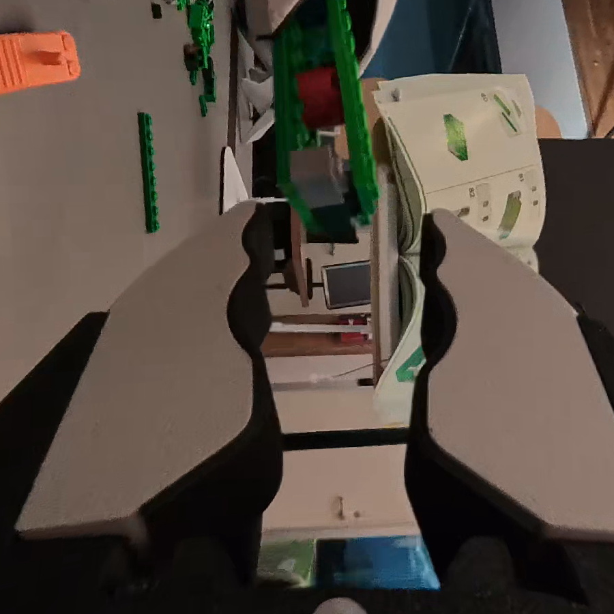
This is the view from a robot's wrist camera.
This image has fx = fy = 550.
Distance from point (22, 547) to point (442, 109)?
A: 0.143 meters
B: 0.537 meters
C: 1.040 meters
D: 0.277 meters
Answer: B
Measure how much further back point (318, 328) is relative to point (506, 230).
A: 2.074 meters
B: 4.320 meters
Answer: A
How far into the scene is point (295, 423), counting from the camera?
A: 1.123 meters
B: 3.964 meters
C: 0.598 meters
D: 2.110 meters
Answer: B
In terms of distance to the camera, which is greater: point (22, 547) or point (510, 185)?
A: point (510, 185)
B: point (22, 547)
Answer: A
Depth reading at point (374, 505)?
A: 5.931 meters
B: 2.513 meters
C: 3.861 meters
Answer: C
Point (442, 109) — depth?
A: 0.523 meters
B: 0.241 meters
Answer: A
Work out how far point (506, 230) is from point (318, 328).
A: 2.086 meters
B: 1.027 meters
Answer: A
